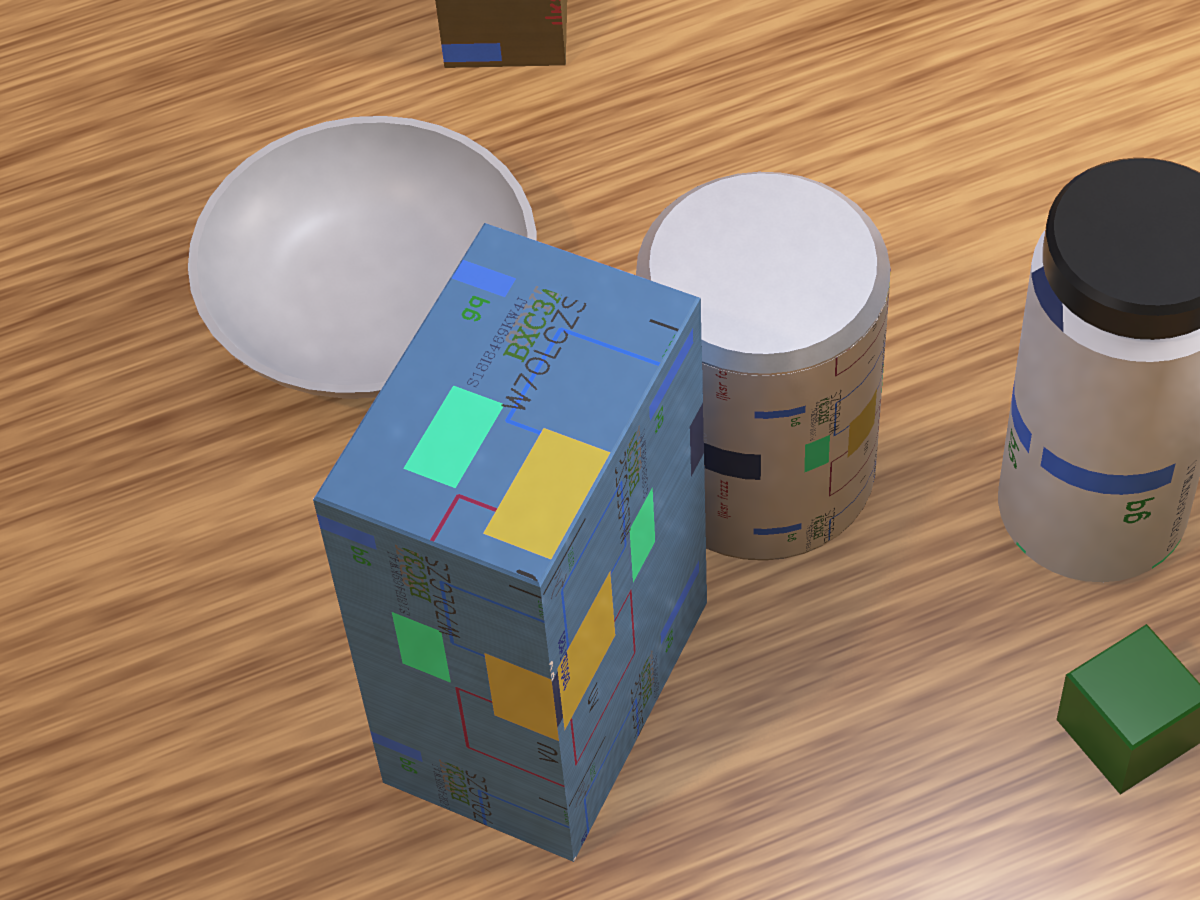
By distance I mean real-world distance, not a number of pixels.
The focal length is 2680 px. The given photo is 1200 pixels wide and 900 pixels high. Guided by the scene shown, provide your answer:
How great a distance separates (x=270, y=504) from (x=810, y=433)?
188 mm

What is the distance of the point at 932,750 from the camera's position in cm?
80.9

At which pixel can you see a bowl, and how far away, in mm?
[343, 246], 921 mm

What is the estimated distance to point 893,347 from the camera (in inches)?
35.13

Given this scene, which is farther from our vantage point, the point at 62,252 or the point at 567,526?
the point at 62,252

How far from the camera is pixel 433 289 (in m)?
0.909

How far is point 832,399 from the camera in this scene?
30.67 inches

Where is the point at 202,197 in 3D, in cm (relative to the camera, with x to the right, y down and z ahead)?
(-14.0, -8.9, 94.1)

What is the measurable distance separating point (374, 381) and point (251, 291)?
0.058 m

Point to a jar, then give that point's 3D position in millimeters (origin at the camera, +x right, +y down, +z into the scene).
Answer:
(1108, 375), at (141, -21, 742)

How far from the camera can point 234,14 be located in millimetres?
989

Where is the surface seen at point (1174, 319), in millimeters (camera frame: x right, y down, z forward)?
(155, -35, 722)

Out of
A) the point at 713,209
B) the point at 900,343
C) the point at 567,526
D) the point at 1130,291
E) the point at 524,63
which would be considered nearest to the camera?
the point at 567,526

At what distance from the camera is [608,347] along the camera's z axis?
2.293 ft

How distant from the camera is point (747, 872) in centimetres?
78.9

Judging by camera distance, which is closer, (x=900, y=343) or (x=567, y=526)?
(x=567, y=526)

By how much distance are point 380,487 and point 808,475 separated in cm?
17.5

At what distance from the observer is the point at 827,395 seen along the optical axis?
77.6 cm

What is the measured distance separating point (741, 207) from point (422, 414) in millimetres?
145
